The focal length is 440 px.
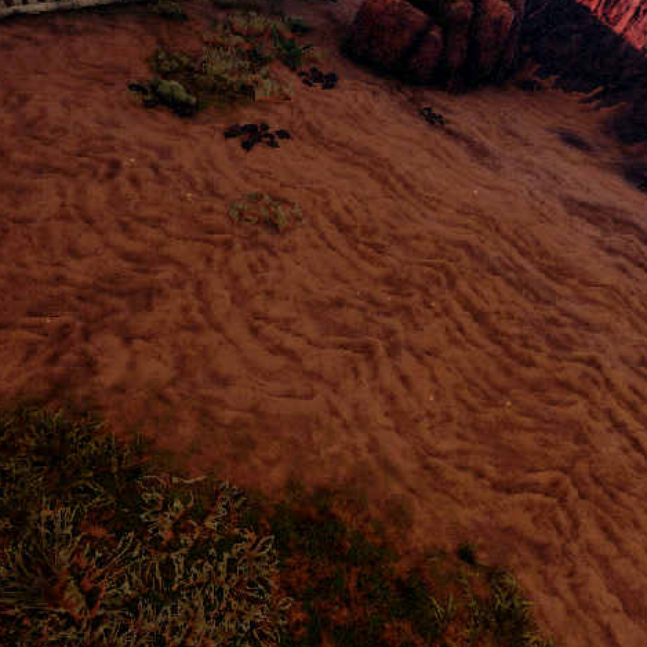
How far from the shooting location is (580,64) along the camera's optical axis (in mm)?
9735

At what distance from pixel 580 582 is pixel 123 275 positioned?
3228 millimetres

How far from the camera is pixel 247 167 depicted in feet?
14.3

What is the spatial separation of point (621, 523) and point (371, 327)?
1871mm

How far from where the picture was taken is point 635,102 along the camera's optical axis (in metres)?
8.95

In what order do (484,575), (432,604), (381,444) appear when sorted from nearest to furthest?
(432,604) → (484,575) → (381,444)

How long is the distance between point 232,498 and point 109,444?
0.68 m

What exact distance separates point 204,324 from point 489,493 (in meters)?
1.98

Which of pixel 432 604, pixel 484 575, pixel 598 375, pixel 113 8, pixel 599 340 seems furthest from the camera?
pixel 113 8

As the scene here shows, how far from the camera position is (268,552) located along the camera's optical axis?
2.11 metres

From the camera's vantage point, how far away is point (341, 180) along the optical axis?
466 cm

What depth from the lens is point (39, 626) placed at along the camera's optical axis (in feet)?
5.37

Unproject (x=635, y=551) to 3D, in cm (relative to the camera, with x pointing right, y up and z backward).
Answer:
(174, -127, -270)

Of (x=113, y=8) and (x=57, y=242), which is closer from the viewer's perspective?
(x=57, y=242)

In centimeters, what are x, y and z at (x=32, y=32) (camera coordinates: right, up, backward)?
(-374, 374, -520)

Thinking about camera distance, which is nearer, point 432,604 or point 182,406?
point 432,604

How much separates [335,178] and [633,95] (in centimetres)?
806

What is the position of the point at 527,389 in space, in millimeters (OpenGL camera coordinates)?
(1451, -465, -3327)

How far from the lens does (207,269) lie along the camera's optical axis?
3.22m

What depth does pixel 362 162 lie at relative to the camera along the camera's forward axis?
16.8 ft

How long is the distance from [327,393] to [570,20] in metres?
12.0

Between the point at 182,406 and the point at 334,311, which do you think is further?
the point at 334,311

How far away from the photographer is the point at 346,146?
209 inches
